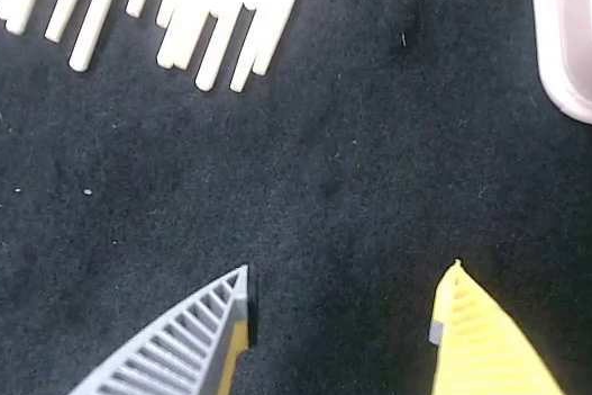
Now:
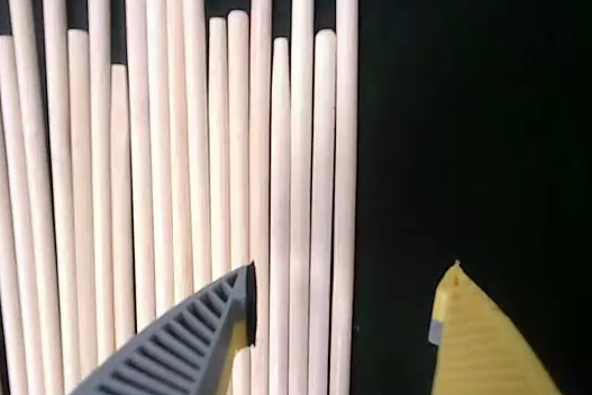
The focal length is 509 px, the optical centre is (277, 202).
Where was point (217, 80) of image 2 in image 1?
out of view
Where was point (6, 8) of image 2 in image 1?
out of view
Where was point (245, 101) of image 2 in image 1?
out of view
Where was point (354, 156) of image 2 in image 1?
out of view
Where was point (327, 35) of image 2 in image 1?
out of view
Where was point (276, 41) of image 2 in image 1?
out of view
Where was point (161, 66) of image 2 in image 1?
out of view
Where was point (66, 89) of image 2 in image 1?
out of view
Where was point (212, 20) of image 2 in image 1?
out of view
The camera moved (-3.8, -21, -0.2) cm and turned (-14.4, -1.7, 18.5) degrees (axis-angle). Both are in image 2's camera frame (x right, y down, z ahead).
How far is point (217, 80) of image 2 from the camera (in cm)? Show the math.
Same point in image 1: out of view, so can't triangulate
Depth by eye ≈ 13.8 cm
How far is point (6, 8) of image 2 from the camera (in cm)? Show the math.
Same point in image 1: out of view, so can't triangulate
Depth by eye ≈ 14.4 cm
